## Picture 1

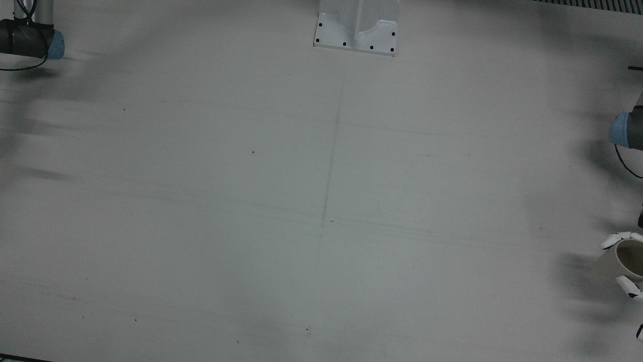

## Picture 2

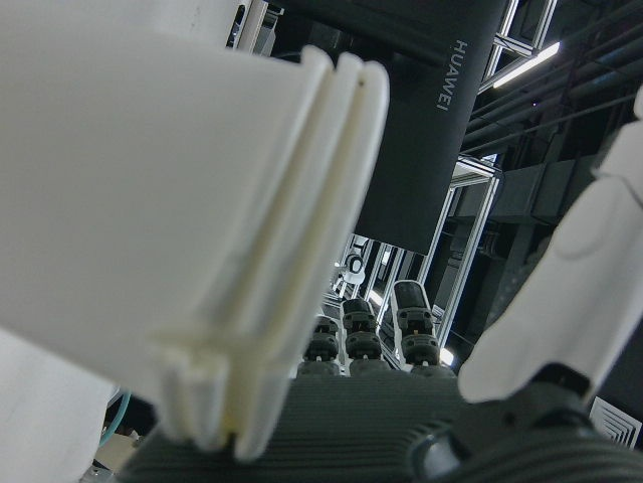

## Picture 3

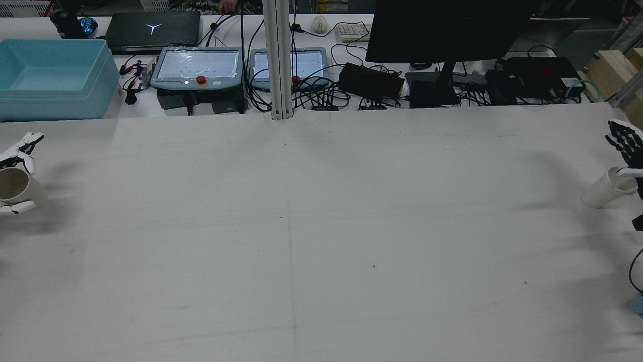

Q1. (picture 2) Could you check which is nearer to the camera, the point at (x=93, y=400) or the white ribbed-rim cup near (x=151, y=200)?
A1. Measured from the camera, the closer of the point at (x=93, y=400) and the white ribbed-rim cup near (x=151, y=200) is the white ribbed-rim cup near (x=151, y=200).

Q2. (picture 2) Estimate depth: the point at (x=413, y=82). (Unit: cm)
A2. Looking through the camera, the point at (x=413, y=82) is about 68.5 cm away.

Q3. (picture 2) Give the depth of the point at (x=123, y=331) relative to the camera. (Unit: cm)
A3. The camera sees the point at (x=123, y=331) at a depth of 11.2 cm.

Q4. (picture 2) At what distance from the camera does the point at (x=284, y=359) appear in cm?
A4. Relative to the camera, the point at (x=284, y=359) sits at a depth of 9.8 cm.

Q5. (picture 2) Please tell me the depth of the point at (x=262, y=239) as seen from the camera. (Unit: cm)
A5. By my estimate, the point at (x=262, y=239) is 10.0 cm from the camera.

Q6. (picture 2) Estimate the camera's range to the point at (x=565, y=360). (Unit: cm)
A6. The photo places the point at (x=565, y=360) at a depth of 8.7 cm.

